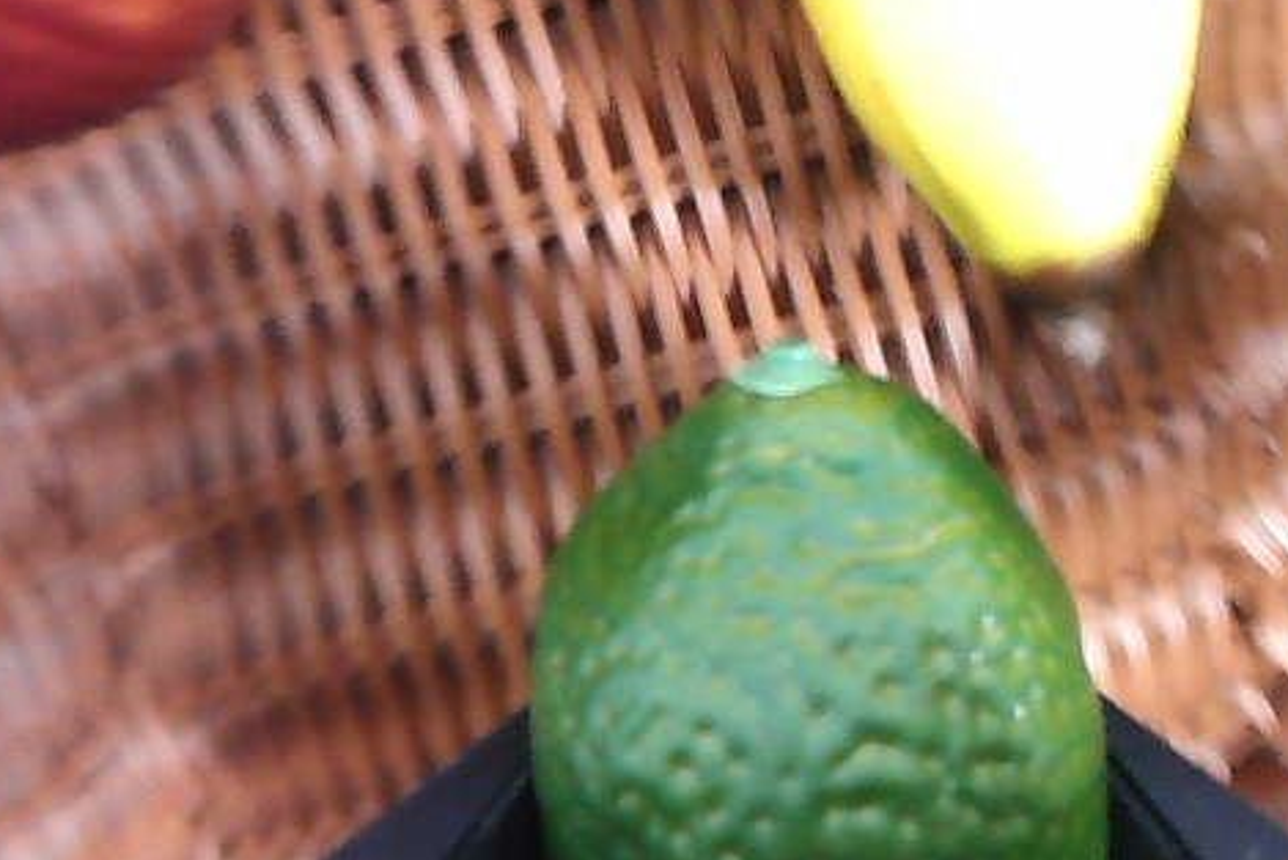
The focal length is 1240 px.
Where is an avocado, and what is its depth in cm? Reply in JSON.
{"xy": [822, 787], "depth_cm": 8.2}
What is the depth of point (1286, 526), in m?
0.147
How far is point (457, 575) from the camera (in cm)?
15.5
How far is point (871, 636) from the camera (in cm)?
8.5
